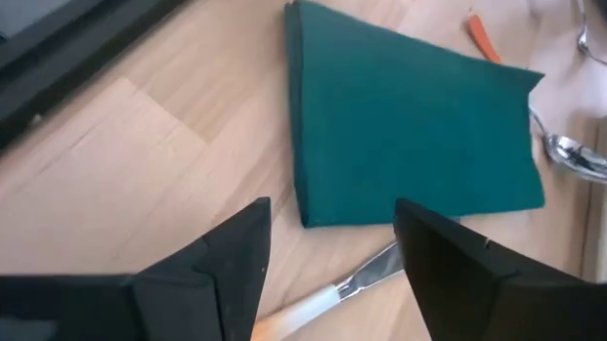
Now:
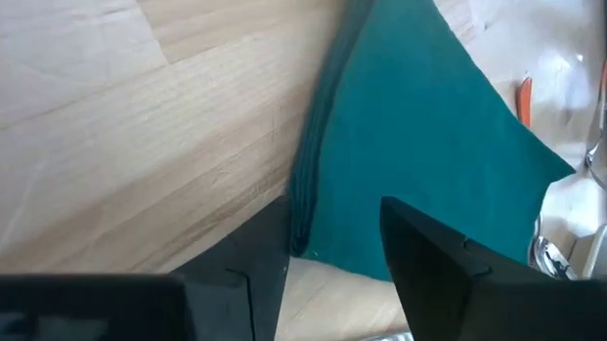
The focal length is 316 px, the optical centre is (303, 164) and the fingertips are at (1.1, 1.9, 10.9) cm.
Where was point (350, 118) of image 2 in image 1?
[319, 122]
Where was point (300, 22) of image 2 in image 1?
[269, 80]
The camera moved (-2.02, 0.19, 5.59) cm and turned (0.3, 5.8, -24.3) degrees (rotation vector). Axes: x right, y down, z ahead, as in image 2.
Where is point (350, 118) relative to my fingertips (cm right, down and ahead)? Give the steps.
Same point in image 1: (319, 122)
Lens distortion: small
With the camera's turn undone = (319, 122) rotated by (-0.3, -5.8, 24.3) degrees = (303, 127)
Disparity in x = 303 - 350 = -47 px
Pixels from centre = 303 - 303 = 0 px
Depth = (focal length * move right - pixels from centre * move ahead) / disparity = (316 * (-2.02) - 0 * 5.59) / (-47) = (-638.32 - 0) / (-47) = -638.32 / (-47) = 13.6 cm
Right of the camera = (x - centre x) * depth / focal length = (350 - 303) * 13.6 / 316 = 2.0 cm
Down from the camera = (y - centre y) * depth / focal length = (118 - 164) * 13.6 / 316 = -2.0 cm
From the fingertips = (right, down, depth) - fingertips = (2.0, -2.0, 13.6) - (1.1, 1.9, 10.9) = (0.9, -3.9, 2.7) cm
Between the fingers? no
